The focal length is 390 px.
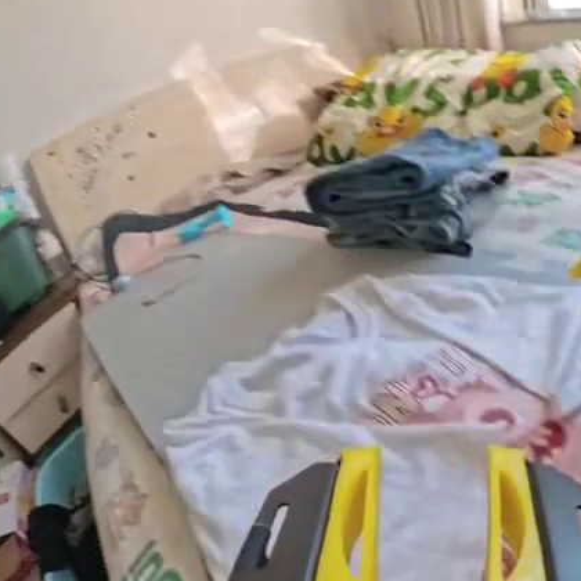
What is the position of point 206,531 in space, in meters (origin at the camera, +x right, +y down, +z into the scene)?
(-0.092, 0.210, 0.320)

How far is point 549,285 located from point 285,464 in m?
0.424

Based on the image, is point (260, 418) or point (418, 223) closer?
point (260, 418)

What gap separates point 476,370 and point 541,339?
0.290 feet

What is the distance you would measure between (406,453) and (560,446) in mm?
138

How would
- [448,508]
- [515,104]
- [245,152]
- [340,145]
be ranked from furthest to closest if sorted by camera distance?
[245,152] > [340,145] > [515,104] > [448,508]

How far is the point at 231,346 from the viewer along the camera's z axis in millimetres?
621

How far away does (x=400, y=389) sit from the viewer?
1.269ft

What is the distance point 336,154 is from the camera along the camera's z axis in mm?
1748

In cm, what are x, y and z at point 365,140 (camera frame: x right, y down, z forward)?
(27.0, -64.0, 163.5)

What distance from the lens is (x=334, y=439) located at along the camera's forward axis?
36.0cm

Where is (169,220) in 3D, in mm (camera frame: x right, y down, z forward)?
(-537, -324, 1780)

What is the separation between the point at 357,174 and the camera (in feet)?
2.326

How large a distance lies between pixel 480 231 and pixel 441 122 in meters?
0.923

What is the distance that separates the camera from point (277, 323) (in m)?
0.630

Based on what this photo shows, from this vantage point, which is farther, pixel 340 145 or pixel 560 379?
pixel 340 145

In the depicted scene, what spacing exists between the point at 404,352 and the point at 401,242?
0.335m

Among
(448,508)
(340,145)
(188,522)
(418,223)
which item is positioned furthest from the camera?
(340,145)

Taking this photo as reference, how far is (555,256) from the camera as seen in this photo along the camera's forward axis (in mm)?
547

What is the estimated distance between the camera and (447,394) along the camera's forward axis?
0.351 meters

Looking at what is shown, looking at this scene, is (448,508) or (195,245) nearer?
(448,508)

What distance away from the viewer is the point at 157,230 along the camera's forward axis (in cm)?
172.9

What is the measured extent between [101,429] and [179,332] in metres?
0.226
